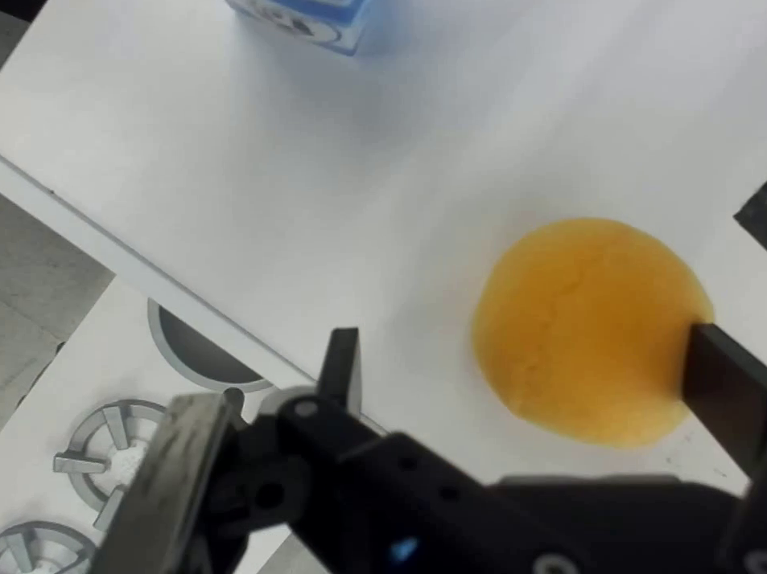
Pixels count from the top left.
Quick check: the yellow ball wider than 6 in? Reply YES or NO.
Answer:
NO
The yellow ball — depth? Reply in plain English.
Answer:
The yellow ball sits about 6.0 in away.
